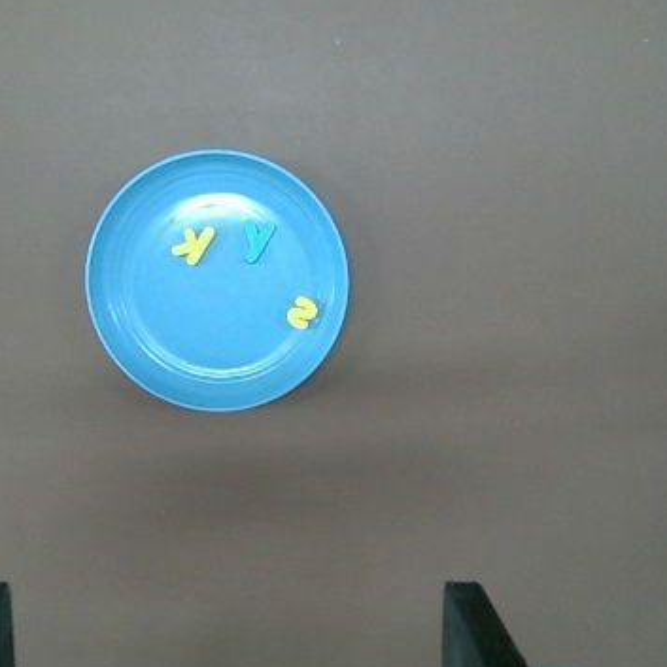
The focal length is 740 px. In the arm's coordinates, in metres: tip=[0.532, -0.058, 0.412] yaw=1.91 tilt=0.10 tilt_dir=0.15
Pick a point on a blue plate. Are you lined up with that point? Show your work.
Blue plate: pixel (218, 274)
Spot straight below the gripper: (272, 306)
Error right in the image ~ -0.041 m
Error up in the image ~ 0.025 m
Image right, in the arm's axes = (cos(yaw), sin(yaw)) = (cos(1.91), sin(1.91)) = (-0.333, 0.943)
Image up, in the arm's axes = (-sin(yaw), cos(yaw)) = (-0.943, -0.333)
Move = error right * image right + error up * image up = -0.041 * (-0.333, 0.943) + 0.025 * (-0.943, -0.333) = (-0.010, -0.047) m
New position = tip + move = (0.532, -0.058) + (-0.010, -0.047) = (0.522, -0.105) m
Length of the move = sqrt((-0.010)**2 + (-0.047)**2) = 0.048 m
Lined up (within 0.02 m)? 0.048 >= 0.02, so no
